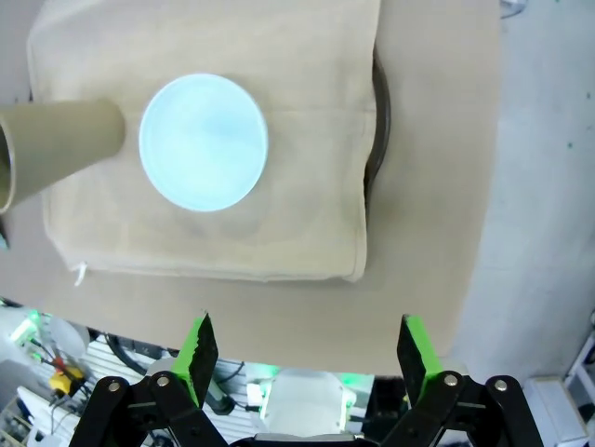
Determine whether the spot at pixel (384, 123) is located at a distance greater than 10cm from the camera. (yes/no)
Yes.
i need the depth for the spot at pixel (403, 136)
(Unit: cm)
Approx. 29.2cm.
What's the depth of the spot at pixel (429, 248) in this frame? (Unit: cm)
Approx. 33.0cm.
